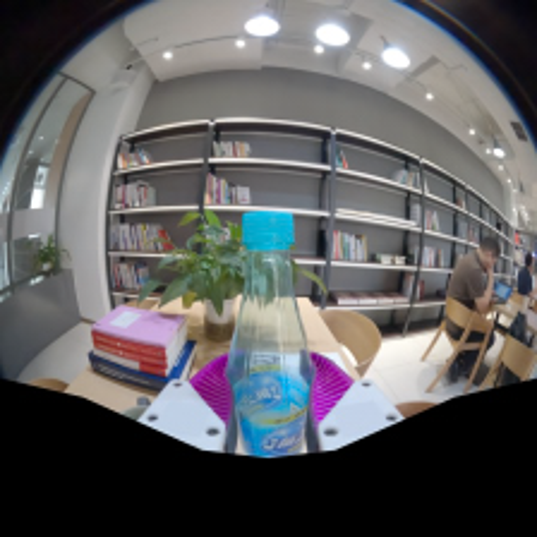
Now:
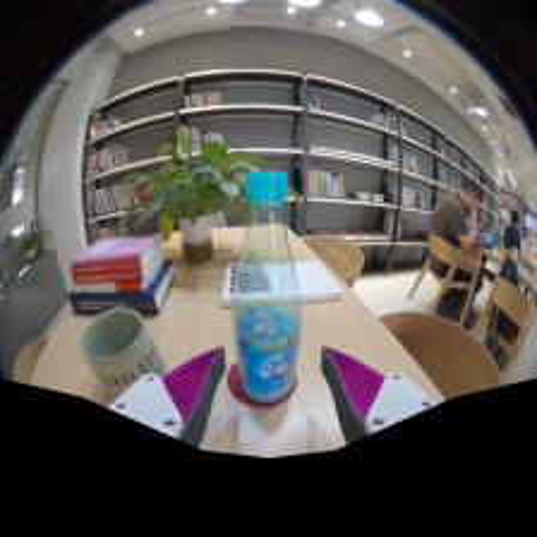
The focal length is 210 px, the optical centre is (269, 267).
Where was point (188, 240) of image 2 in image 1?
[210, 319]
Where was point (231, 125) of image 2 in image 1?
[259, 180]
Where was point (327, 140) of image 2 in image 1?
[352, 200]
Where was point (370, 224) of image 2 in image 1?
[390, 286]
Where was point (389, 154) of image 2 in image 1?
[412, 213]
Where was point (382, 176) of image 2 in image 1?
[404, 236]
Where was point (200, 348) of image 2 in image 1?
[220, 438]
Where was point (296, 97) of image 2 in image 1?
[323, 152]
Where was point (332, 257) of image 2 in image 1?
[350, 333]
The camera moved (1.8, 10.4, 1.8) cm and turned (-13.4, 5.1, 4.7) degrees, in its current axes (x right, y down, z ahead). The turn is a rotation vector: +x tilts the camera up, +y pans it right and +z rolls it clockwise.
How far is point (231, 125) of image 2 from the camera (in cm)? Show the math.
In image 1: (259, 180)
Lens distortion: too large to triangulate
Depth by eye ≈ 162.4 cm
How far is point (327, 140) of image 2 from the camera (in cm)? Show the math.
In image 1: (352, 200)
Lens distortion: too large to triangulate
Depth by eye ≈ 178.1 cm
